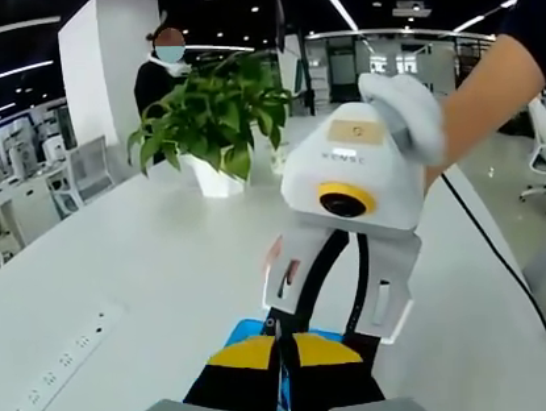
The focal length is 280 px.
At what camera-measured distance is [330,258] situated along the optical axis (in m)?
0.17

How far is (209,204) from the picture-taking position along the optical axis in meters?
0.67

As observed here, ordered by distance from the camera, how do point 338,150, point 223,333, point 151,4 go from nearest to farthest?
point 338,150 → point 223,333 → point 151,4

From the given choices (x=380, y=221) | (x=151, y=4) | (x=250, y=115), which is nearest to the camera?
(x=380, y=221)

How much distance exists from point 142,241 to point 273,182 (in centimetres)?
36.6

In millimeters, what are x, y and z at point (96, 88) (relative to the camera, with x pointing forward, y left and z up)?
(2476, 1989, 1314)

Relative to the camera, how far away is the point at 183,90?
23.76 inches

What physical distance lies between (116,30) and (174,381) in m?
3.52

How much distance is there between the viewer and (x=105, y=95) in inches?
97.47

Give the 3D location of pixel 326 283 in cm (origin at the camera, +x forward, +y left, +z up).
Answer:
(36.3, -7.3, -10.6)

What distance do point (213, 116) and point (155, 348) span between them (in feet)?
1.41

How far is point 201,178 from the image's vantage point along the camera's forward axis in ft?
2.26

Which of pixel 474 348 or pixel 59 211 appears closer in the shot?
pixel 474 348

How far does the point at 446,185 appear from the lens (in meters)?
0.51

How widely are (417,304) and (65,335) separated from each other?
1.671 ft

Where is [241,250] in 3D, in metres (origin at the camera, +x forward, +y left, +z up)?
(0.467, 0.054, -0.077)

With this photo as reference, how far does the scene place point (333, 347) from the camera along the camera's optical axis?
0.10m

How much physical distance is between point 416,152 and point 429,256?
315 mm

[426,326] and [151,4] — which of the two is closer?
[426,326]

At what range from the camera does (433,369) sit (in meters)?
0.21

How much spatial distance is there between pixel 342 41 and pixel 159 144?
18.854 ft

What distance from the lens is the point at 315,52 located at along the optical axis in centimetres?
522.9

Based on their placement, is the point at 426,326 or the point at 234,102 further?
the point at 234,102
